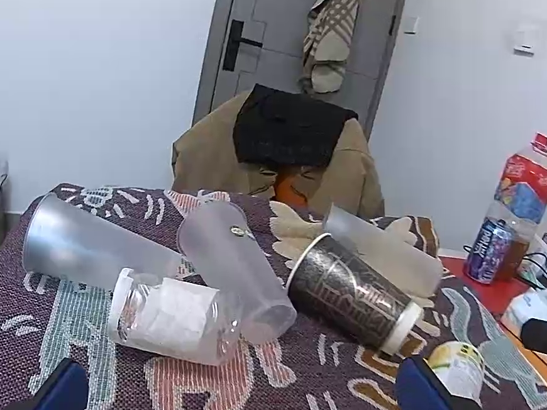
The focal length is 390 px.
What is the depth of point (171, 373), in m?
0.316
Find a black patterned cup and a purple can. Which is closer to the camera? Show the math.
Black patterned cup: at (332, 283), depth ≈ 39.2 cm
Purple can: at (490, 249), depth ≈ 58.3 cm
Compare the depths: 39.2 < 58.3
Closer to the camera: black patterned cup
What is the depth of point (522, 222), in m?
0.586
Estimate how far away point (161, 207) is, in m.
0.525
